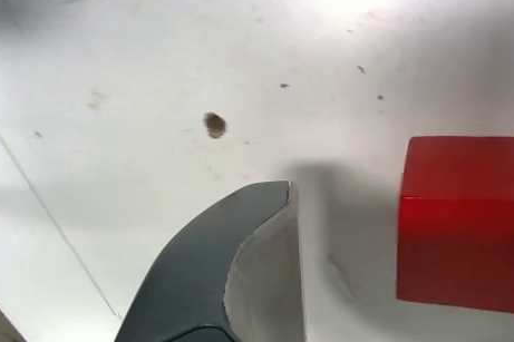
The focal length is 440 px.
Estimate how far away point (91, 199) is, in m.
0.215
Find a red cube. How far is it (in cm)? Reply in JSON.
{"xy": [478, 209], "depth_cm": 11.5}
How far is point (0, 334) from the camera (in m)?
1.991
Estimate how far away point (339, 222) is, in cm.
17.9
